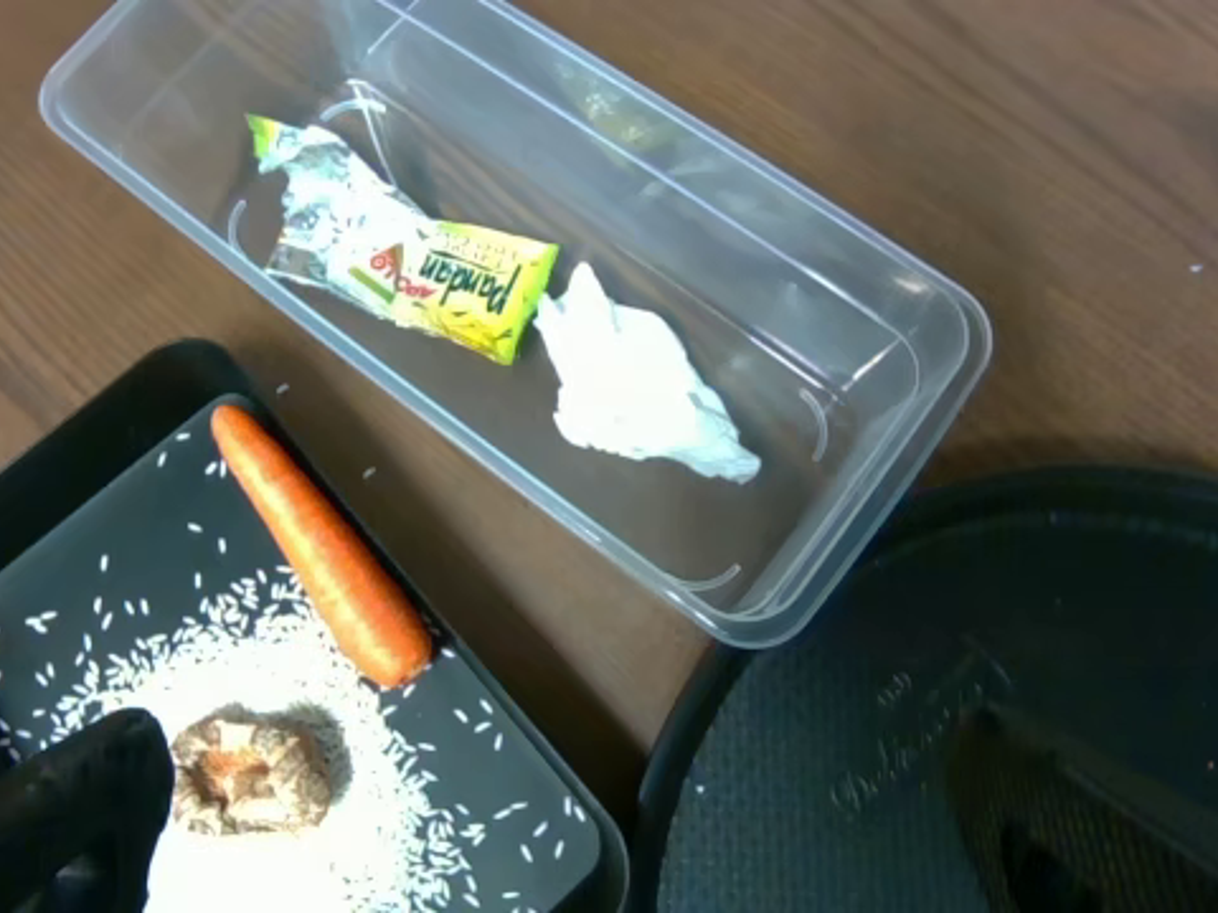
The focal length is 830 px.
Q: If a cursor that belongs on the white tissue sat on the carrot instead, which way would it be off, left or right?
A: left
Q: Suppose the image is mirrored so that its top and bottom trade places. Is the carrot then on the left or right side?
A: left
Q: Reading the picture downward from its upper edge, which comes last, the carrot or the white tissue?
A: the carrot
